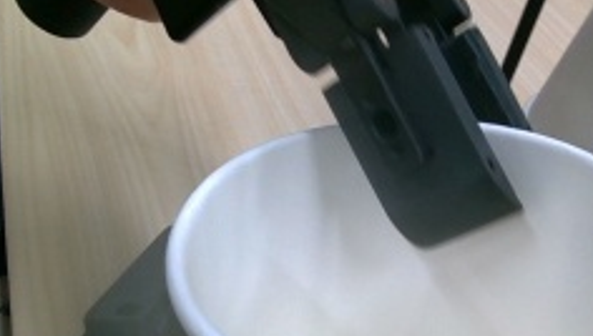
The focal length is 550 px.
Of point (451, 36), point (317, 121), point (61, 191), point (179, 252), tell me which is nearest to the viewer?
point (179, 252)

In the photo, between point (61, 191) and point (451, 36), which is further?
point (61, 191)

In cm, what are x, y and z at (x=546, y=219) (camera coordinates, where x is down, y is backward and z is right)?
(0.8, -8.2, 3.9)

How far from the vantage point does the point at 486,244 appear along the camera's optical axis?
0.09 m

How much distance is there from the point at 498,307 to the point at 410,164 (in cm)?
3.1

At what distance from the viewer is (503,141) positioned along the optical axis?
9.1cm

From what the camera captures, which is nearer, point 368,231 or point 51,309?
point 368,231

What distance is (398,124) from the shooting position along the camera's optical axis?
10.2 cm

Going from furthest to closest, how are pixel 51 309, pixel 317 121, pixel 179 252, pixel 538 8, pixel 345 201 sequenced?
pixel 317 121 > pixel 51 309 > pixel 538 8 > pixel 345 201 > pixel 179 252

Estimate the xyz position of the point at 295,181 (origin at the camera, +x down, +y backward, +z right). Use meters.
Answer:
(0.002, -0.092, 0.000)

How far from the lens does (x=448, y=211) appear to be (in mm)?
90

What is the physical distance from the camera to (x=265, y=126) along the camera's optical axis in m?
0.30

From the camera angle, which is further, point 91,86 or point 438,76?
point 91,86

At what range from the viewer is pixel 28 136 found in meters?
0.29

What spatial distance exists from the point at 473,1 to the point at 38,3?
316 millimetres

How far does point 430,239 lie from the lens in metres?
0.09

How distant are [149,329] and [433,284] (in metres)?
0.05

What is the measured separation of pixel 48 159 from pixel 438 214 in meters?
0.23

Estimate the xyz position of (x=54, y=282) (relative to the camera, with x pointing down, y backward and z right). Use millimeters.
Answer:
(46, -228, -97)

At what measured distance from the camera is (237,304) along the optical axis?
0.279 ft

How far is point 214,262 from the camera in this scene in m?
0.08

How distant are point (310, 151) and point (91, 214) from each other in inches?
7.31

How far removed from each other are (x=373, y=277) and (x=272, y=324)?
2.0 cm
